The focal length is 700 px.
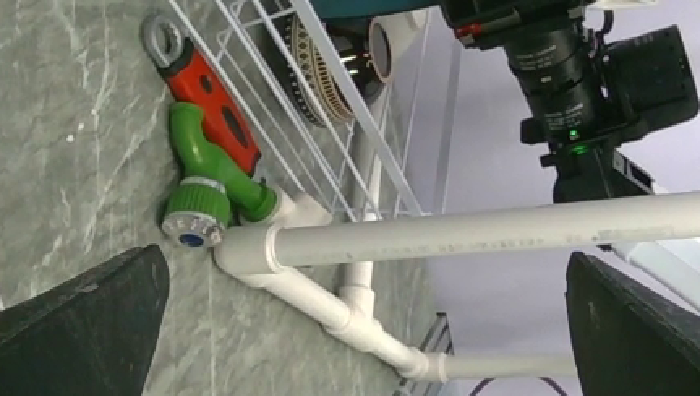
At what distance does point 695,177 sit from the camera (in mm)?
785

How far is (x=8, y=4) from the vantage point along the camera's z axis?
34.9 centimetres

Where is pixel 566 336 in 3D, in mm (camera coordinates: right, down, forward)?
(284, 181, 904)

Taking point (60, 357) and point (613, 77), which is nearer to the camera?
point (60, 357)

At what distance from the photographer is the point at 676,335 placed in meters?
0.094

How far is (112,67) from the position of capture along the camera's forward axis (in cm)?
41.2

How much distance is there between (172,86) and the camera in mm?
451

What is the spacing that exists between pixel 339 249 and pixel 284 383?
16.8 cm

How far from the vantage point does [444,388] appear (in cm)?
90.4

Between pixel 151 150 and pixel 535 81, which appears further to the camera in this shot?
pixel 535 81

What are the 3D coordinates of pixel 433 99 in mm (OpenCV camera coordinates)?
(105, -122, 866)

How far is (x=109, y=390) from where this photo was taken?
123 mm

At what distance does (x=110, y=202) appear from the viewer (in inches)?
15.82

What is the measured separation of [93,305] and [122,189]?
1.012 feet

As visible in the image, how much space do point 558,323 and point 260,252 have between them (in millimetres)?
570

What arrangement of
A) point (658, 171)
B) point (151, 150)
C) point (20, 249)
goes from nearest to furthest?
point (20, 249)
point (151, 150)
point (658, 171)

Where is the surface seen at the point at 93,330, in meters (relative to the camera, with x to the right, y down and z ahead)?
(-0.042, 0.022, 0.117)

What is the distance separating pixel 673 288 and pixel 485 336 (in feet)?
1.451

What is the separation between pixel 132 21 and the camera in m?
0.430

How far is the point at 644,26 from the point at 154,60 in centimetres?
56.1

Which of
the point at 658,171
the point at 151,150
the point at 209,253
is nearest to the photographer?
the point at 151,150
